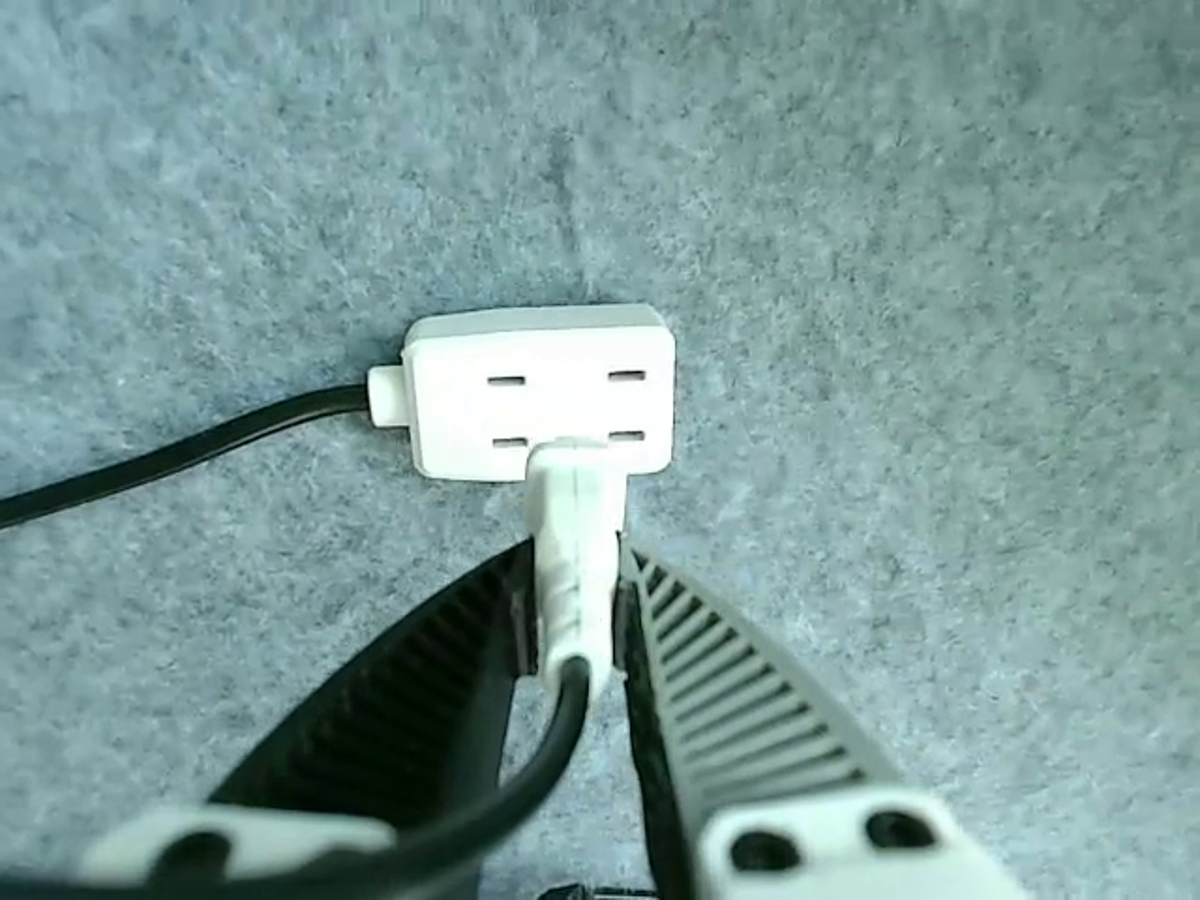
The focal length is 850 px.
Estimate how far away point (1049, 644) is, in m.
0.230
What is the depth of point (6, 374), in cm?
15.1
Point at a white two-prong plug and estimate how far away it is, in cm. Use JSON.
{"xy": [570, 497], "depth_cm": 12.1}
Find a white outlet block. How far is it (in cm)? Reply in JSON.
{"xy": [540, 375], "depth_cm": 15.1}
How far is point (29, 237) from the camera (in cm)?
14.4
